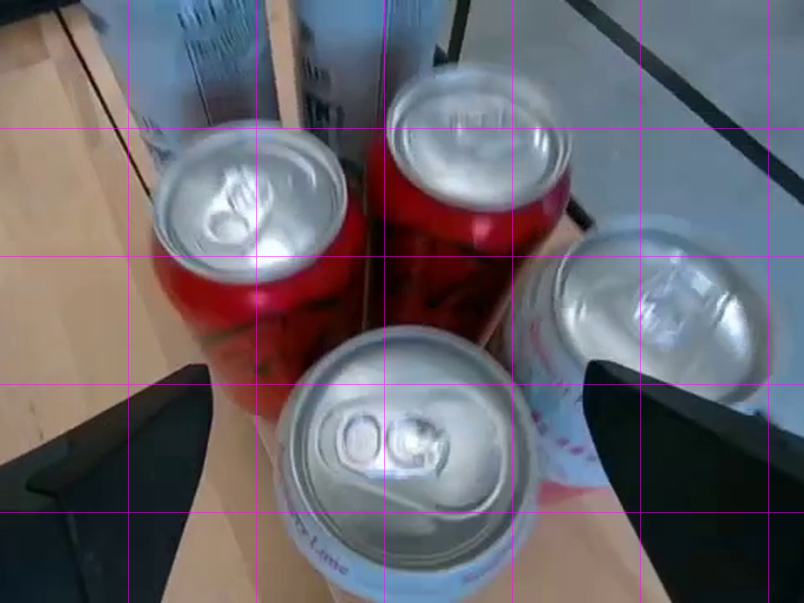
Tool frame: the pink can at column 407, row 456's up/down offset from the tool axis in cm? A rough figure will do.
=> Estimate: 2 cm down.
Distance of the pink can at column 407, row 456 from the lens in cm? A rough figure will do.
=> Roughly 12 cm from the viewpoint.
